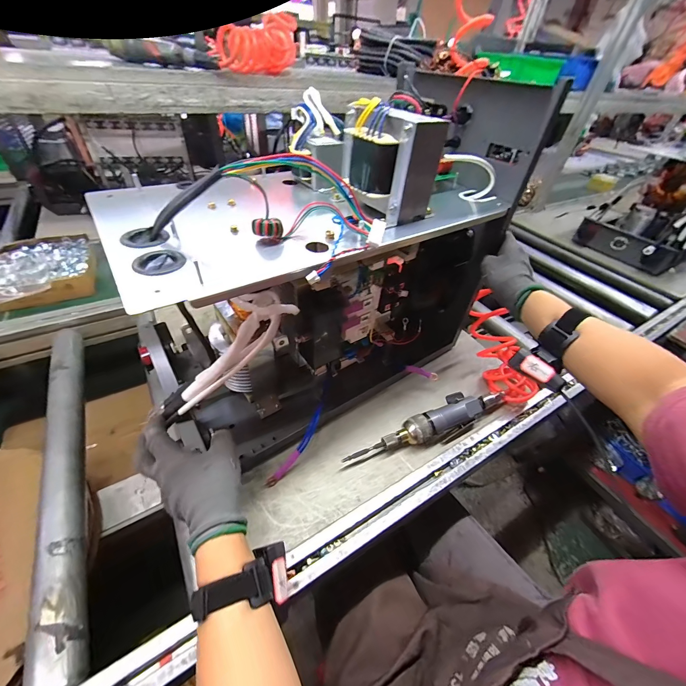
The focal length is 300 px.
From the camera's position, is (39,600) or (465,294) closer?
(39,600)

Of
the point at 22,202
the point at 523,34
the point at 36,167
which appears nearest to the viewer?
the point at 36,167

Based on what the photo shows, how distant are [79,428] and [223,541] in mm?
374

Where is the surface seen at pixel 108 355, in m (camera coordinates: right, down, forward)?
(-0.730, 0.040, 0.940)

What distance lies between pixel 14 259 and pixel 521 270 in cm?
100.0

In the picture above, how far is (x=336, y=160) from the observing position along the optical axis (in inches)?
15.59

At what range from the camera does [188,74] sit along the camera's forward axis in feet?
1.678

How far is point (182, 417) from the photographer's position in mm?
378

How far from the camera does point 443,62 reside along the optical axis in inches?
28.58

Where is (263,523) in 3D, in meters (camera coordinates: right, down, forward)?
(-0.101, 0.229, 0.384)

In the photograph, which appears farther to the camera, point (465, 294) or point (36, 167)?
point (36, 167)

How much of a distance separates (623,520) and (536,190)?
1.197 meters

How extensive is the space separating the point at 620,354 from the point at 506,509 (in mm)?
976

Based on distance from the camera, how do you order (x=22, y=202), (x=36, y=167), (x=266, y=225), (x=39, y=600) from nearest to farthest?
(x=266, y=225), (x=39, y=600), (x=36, y=167), (x=22, y=202)

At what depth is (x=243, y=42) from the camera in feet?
1.718

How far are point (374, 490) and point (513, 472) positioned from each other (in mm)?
1005

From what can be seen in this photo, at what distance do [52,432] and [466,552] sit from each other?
26.32 inches

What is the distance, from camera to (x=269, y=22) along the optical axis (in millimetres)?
527

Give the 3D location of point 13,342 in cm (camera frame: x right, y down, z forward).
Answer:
(-66.5, -0.2, 61.1)

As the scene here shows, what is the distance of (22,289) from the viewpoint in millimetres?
581

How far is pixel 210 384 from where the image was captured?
365 mm

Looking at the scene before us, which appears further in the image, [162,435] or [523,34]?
[523,34]

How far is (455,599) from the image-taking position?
0.459 m
